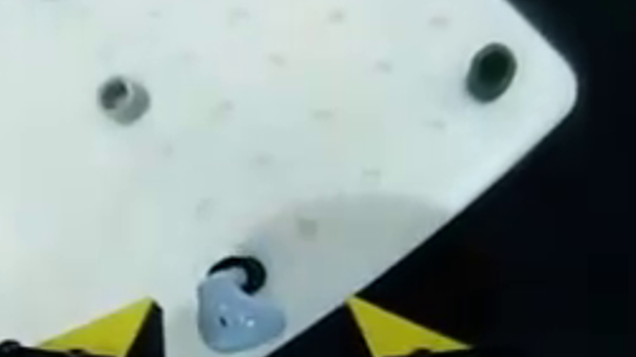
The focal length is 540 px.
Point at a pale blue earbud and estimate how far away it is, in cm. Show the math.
Pixel: (241, 322)
Endpoints: (196, 317), (267, 296)
Apparent span = √((267 - 196)² + (317 - 296)²) = 74 px
Real span ≈ 1.5 cm
Distance from the camera = focal length · real span / apparent span = 540 · 1.5 / 74 = 10.9 cm
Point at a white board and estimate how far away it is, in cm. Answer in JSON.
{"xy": [257, 31], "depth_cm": 14.9}
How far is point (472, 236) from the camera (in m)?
0.124
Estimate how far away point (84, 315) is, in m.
0.141
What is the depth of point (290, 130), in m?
0.139
